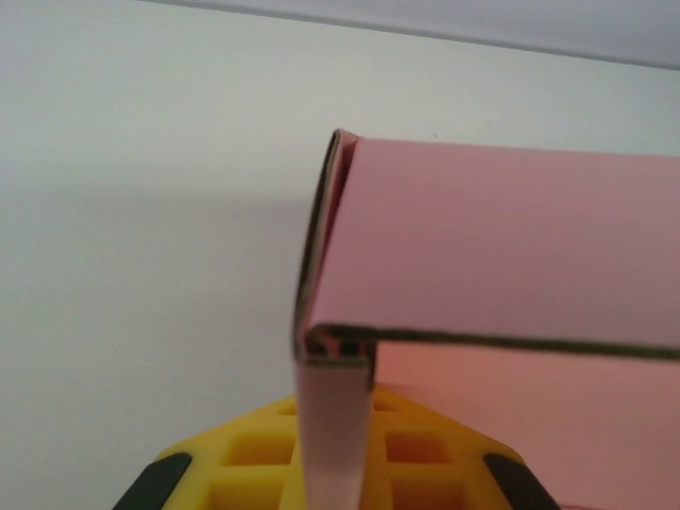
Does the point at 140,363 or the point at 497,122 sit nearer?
the point at 140,363

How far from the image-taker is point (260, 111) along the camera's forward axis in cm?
35.9

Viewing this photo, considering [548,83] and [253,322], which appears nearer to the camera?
[253,322]

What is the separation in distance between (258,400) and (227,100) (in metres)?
0.252

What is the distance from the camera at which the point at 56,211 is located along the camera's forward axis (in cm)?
26.1

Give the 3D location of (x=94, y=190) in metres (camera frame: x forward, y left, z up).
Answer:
(0.276, 0.161, 0.043)

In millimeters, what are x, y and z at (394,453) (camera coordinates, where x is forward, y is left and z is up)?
(72, -10, -34)

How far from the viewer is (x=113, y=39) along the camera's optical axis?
36.3 centimetres

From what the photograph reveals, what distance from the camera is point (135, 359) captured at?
0.225m

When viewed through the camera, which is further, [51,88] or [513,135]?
[513,135]

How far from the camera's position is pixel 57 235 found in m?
0.253

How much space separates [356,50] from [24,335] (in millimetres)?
397

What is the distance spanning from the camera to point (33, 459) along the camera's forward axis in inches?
7.51

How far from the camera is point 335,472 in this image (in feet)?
0.197

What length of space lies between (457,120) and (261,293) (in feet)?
0.927

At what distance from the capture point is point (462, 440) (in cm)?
6.8

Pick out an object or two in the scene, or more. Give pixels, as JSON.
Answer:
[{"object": "narrow card strip", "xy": [335, 425]}, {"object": "folded panel", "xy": [510, 239]}]

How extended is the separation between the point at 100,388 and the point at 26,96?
234 millimetres
